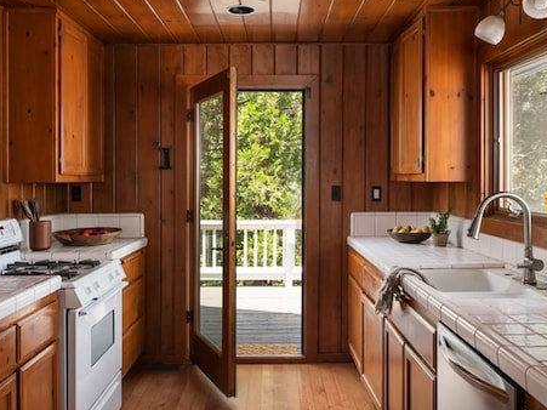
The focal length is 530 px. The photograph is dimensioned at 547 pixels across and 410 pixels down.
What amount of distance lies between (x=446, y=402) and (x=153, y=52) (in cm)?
312

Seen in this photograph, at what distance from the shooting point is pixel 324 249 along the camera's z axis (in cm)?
390

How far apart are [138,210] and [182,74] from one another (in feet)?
3.40

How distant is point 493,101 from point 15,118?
272 cm

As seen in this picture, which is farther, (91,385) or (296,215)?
(296,215)

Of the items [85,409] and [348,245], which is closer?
[85,409]

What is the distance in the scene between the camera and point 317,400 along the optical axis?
3.29 meters

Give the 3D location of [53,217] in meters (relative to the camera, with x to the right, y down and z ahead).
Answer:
(-1.50, 0.08, 3.74)

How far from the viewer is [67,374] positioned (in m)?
2.48

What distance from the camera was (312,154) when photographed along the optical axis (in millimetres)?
3848

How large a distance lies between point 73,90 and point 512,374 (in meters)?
3.01

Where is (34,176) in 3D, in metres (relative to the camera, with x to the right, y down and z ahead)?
(-1.38, -0.17, 3.15)

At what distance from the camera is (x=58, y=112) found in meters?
3.19

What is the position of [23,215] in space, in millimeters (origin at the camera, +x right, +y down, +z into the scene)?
(-1486, 59, 3260)

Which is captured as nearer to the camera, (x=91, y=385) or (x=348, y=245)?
(x=91, y=385)

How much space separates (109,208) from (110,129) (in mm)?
572

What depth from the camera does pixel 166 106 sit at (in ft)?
12.8

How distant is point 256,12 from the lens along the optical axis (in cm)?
313

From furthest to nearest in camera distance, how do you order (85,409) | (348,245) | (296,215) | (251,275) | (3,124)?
(296,215) → (251,275) → (348,245) → (3,124) → (85,409)

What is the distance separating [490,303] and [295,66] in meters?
2.56

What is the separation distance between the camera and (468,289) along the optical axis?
2.49m

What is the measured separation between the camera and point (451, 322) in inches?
65.0

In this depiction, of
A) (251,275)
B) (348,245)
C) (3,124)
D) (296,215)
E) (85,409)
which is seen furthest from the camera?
(296,215)
